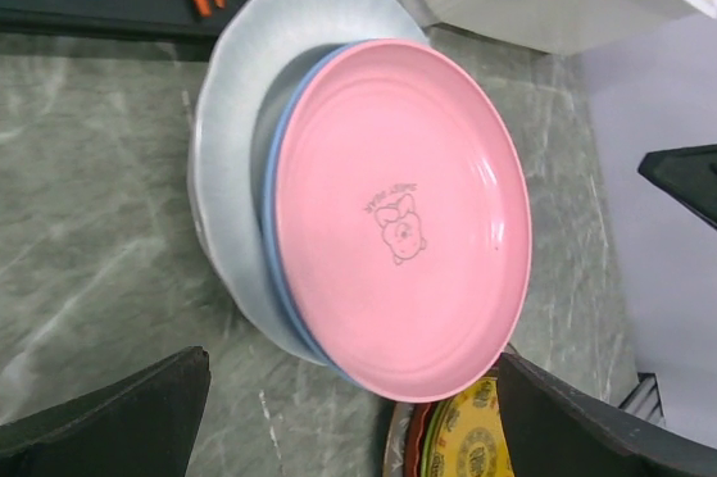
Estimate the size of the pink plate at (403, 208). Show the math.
Physical span ≈ 19.0 cm
Edge pixels: (380, 39), (426, 401)
Apparent span = √((426 − 380)² + (401 − 39)²) = 365 px
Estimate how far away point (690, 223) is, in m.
0.683
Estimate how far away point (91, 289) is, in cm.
23.8
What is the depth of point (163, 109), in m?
0.270
